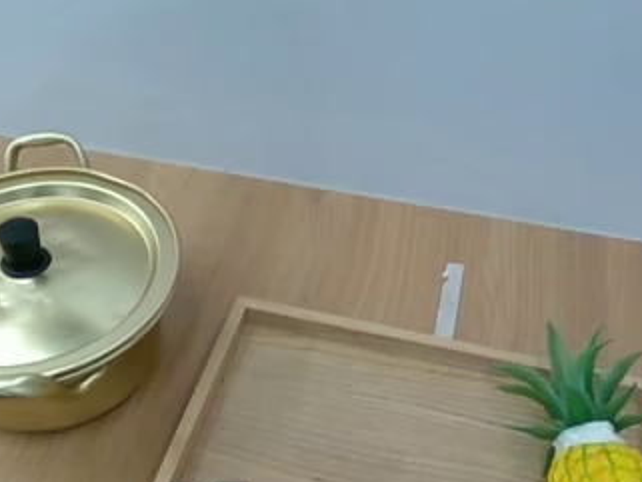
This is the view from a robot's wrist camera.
The surface at (x=629, y=13) is at a depth of 47 centimeters.
The surface at (x=603, y=163) is at a depth of 54 centimeters.
The surface at (x=167, y=257) is at a depth of 44 centimeters.
The surface at (x=485, y=243) is at a depth of 56 centimeters.
The surface at (x=313, y=47) is at a depth of 53 centimeters.
The surface at (x=85, y=87) is at a depth of 60 centimeters.
Measured from the camera, the surface at (x=627, y=87) is 50 centimeters away.
